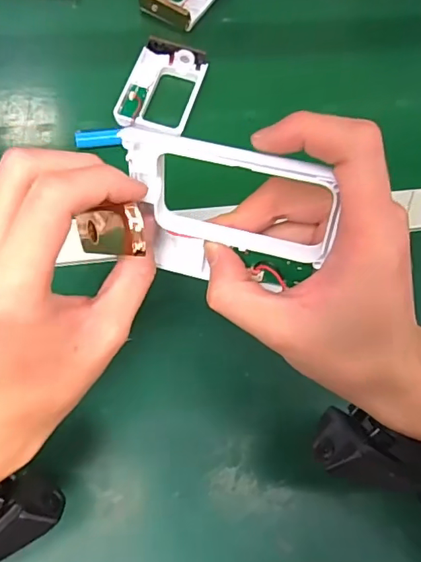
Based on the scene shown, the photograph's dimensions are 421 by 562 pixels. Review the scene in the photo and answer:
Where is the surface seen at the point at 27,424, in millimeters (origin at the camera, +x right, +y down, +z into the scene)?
(-79, 62, 219)

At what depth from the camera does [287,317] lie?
207 mm

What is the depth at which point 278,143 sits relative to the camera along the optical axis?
0.186 m

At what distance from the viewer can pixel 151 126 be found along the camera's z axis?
0.470m

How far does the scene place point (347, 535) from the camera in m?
0.356

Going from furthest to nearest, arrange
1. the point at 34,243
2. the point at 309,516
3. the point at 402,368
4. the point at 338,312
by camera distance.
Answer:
the point at 309,516, the point at 402,368, the point at 338,312, the point at 34,243

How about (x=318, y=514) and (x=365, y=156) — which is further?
(x=318, y=514)

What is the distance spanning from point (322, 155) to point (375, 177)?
0.065 feet

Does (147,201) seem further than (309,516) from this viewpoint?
No

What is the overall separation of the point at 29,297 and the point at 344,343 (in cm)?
12.3

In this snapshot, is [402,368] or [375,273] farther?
[402,368]

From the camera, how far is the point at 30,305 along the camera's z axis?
17.7cm

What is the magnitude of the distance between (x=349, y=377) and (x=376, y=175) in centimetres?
9.1

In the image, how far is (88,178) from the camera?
18.1cm

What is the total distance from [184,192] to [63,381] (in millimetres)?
180

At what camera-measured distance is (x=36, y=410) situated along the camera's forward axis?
0.699ft

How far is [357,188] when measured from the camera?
0.178 metres

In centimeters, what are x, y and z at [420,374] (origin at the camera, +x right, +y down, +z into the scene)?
(9.3, 4.1, 23.1)

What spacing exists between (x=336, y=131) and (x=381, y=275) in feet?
0.183

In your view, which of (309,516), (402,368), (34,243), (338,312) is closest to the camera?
(34,243)

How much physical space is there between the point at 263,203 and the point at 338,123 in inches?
2.22

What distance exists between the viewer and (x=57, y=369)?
20.4 centimetres

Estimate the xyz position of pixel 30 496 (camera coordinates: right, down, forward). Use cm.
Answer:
(-9.3, 11.1, 26.3)
